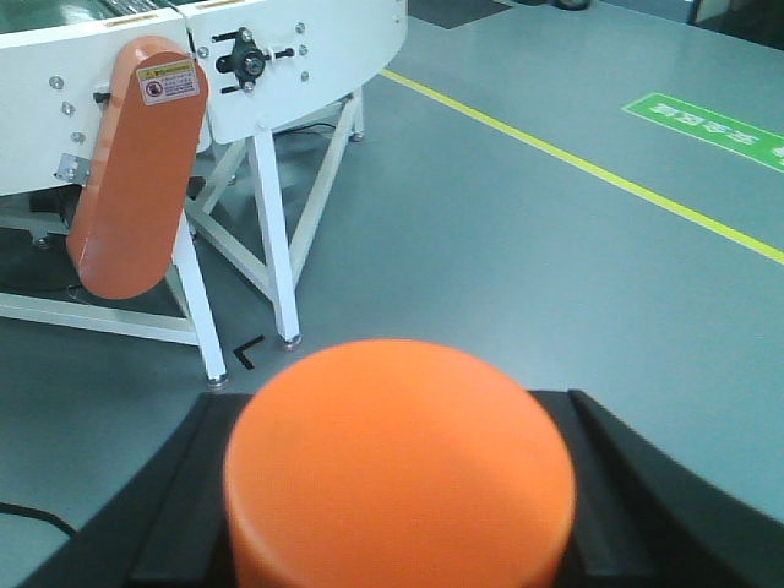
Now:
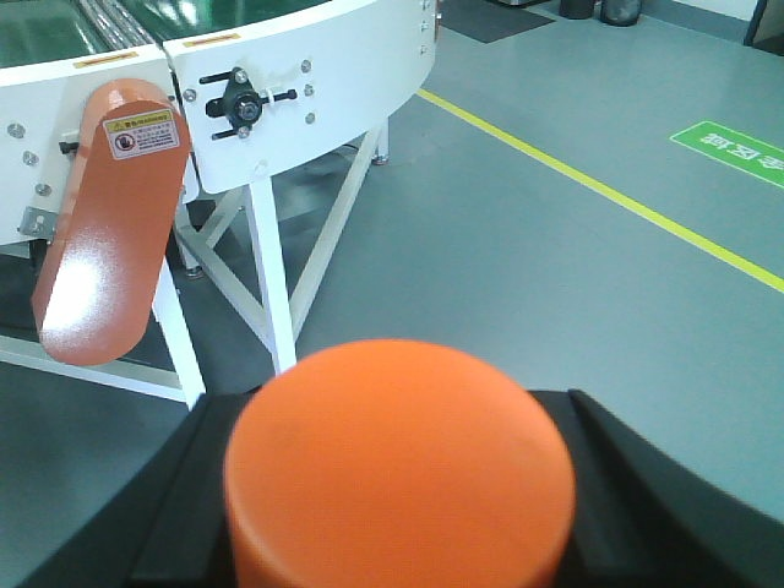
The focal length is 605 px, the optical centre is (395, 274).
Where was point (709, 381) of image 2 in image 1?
[667, 313]
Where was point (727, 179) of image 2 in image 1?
[676, 143]
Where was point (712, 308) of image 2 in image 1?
[667, 252]
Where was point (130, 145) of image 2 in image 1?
[158, 91]
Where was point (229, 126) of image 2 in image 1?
[236, 81]
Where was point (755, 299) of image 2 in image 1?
[705, 243]
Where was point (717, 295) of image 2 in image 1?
[671, 242]
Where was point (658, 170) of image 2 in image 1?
[614, 138]
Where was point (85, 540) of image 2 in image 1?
on the gripper
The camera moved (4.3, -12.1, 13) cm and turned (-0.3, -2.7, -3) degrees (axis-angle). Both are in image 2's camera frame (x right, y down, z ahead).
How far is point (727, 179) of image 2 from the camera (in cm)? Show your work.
In image 1: (676, 143)
Lens distortion: small
Corrected for the turn = (676, 143) rotated by (0.3, 2.7, 3) degrees = (719, 153)
Parallax in y = 153 - 179 = -26 px
Pixels from centre = 153 - 274 = -121 px
Depth = (focal length * move down - pixels from centre * move ahead) / parallax = (605 * (-12.1) - (-121) * 13) / (-26) = (-7320.5 - (-1573)) / (-26) = -5747.5 / (-26) = 221.1 cm
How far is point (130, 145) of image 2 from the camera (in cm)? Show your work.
In image 1: (158, 91)
Lens distortion: small
Corrected for the turn = (158, 91) rotated by (0.3, 2.7, 3) degrees = (200, 79)
Parallax in x = 200 - 130 = 70 px
Pixels from centre = 200 - 395 = -195 px
Depth = (focal length * move right - pixels from centre * move ahead) / parallax = (605 * 4.3 - (-195) * 13) / 70 = (2601.5 - (-2535)) / 70 = 5136.5 / 70 = 73.4 cm
